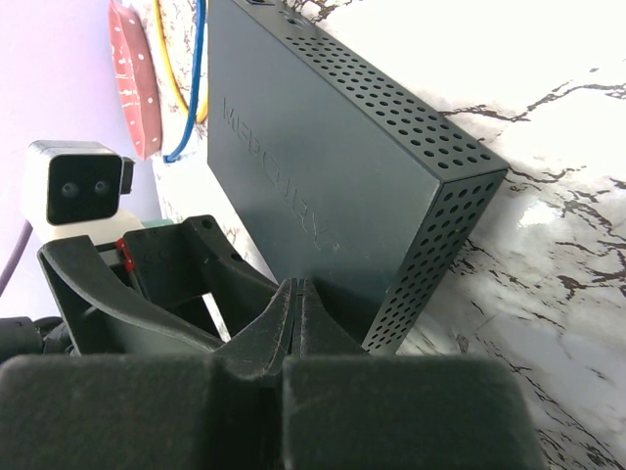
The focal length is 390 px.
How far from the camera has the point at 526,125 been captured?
0.09 meters

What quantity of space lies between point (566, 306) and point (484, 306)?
0.02 metres

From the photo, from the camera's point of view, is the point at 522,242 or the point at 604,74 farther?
the point at 522,242

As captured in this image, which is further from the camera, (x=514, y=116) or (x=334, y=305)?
(x=334, y=305)

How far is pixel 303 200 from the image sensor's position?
5.42 inches

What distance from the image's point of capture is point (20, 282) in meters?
0.62

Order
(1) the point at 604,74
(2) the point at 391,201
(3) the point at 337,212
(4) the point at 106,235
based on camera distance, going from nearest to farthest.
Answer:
1. (1) the point at 604,74
2. (2) the point at 391,201
3. (3) the point at 337,212
4. (4) the point at 106,235

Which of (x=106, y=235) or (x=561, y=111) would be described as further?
(x=106, y=235)

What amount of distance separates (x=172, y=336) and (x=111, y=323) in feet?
0.14

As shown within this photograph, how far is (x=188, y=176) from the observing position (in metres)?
0.41

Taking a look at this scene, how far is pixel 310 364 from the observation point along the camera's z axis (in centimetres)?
3.4

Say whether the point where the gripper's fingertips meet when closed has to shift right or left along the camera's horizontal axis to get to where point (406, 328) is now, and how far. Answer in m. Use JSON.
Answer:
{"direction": "right", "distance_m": 0.038}

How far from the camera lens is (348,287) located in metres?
0.12

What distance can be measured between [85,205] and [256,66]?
13.9cm

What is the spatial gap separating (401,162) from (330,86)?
1.38 inches

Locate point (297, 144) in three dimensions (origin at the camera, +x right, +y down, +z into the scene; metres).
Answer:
(-0.006, -0.032, 0.132)

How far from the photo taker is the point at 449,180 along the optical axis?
83 mm

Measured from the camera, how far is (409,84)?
117mm

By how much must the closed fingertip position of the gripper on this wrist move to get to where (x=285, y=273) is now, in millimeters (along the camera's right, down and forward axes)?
(-7, -4, 18)

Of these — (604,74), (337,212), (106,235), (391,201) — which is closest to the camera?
(604,74)

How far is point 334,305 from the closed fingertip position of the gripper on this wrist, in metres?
0.02

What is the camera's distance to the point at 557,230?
3.49 inches

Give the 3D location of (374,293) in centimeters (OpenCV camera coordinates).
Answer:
(1.7, 1.6, 11.1)

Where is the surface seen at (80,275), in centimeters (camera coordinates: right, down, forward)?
(-10.4, 1.7, 16.8)

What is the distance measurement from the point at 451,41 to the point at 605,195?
0.179 ft

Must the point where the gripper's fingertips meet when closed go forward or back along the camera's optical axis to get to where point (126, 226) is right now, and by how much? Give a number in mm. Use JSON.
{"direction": "forward", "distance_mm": 87}

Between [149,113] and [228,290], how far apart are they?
1.077 feet
